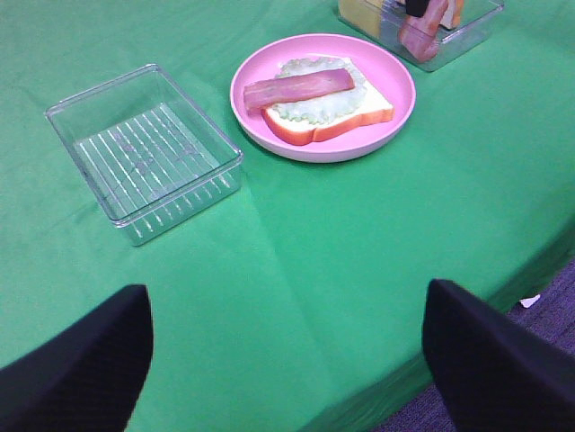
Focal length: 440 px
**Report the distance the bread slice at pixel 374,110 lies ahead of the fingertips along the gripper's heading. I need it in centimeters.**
About 39.5cm.

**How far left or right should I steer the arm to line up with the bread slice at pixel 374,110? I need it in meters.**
Right: 0.105m.

